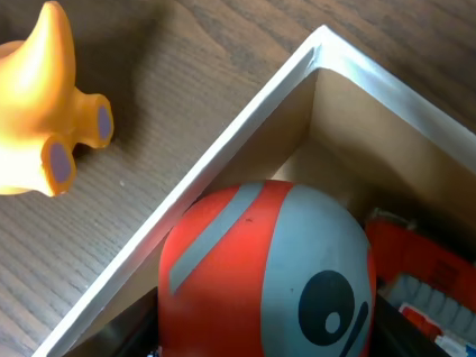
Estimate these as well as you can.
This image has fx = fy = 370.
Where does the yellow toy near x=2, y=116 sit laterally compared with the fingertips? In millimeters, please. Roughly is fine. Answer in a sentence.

The lateral move that lines the hand up with the yellow toy near x=2, y=116 is 96mm to the left.

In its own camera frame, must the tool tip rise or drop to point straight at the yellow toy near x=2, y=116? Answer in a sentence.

Aiming the end effector at the yellow toy near x=2, y=116 requires, in the camera image, a move up.

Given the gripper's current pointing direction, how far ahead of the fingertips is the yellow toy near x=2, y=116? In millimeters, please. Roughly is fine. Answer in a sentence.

The along-axis distance from the fingertips to the yellow toy near x=2, y=116 works out to 58mm.

